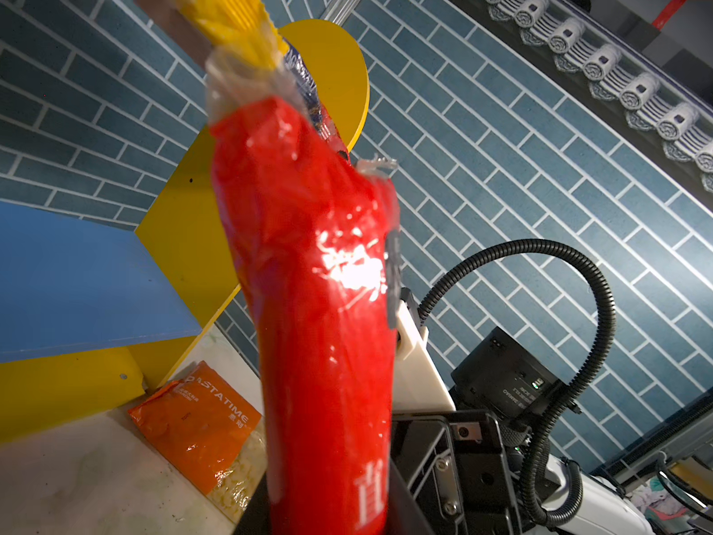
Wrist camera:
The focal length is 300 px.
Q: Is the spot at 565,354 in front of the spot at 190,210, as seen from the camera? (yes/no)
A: no
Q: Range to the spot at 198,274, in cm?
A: about 41.7cm
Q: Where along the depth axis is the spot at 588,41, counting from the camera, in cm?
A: about 62.3cm
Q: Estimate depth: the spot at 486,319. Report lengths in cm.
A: about 64.7cm
